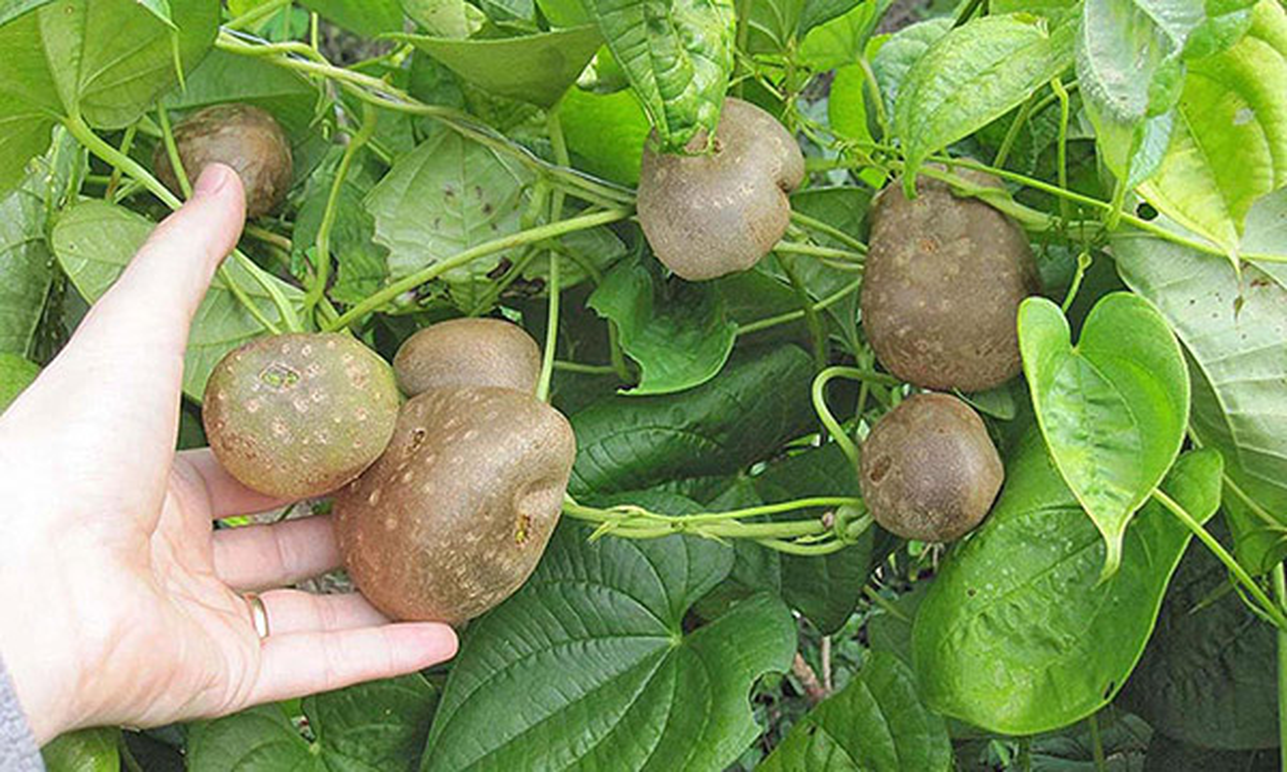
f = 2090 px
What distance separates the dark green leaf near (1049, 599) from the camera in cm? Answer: 65.6
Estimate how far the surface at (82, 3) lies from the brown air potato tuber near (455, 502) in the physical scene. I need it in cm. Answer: 19.1
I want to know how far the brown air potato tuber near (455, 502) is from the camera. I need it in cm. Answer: 65.4
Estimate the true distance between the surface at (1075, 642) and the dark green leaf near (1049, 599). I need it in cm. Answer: 1.6
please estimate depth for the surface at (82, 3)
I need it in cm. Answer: 64.0
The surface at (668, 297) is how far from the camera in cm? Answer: 74.6
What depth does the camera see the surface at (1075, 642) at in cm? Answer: 64.9
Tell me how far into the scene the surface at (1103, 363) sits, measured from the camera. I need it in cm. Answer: 63.3
